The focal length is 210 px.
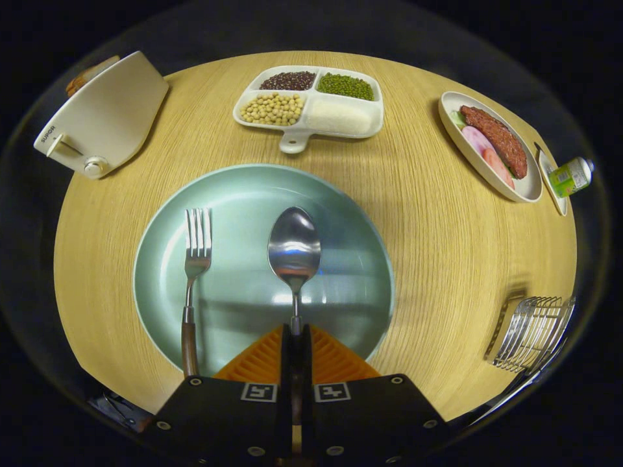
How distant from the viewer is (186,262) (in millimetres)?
159

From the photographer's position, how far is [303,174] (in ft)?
0.498

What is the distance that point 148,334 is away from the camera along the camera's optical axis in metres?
0.120

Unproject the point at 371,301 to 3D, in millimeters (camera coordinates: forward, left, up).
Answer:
(149, -46, -58)

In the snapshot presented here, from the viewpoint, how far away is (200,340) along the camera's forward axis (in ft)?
0.485

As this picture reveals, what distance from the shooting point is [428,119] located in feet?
0.668

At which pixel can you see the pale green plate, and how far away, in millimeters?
(240, 194), 170 millimeters

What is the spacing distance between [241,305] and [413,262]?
0.152 metres

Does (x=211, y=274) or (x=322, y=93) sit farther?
(x=322, y=93)

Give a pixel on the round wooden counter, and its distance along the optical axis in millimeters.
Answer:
(428, 239), 174 millimeters

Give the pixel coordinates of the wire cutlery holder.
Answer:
[532, 331]

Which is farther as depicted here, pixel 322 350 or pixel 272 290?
pixel 272 290

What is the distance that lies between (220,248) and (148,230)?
2.67 inches

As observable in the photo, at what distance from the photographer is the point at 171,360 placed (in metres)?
0.116

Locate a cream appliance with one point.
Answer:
(101, 120)

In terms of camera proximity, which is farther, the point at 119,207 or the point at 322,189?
the point at 119,207

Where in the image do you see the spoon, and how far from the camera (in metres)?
(294, 250), 0.150 metres

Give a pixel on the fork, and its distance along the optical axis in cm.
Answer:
(195,272), 15.7 cm

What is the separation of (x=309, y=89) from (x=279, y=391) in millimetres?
299

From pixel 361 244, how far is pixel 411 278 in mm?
63

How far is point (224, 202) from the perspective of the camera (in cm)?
17.1

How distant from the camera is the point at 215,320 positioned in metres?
0.154

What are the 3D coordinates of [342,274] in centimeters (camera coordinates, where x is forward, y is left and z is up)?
(15.9, -2.4, -3.5)
